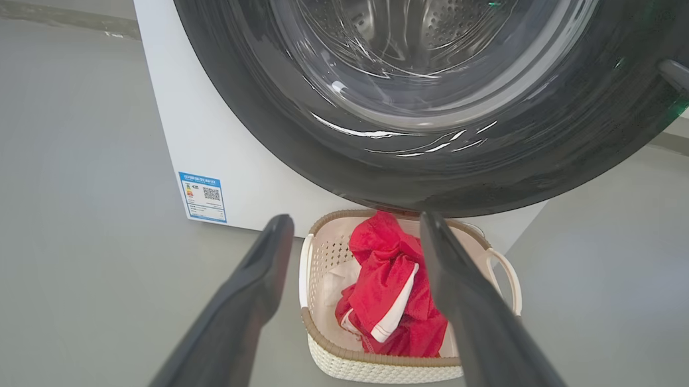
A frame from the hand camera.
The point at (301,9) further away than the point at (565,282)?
no
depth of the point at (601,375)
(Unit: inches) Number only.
19.6
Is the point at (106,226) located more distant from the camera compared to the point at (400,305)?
yes
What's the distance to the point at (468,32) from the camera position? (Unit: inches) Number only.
13.6
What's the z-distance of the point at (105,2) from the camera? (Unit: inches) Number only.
41.9
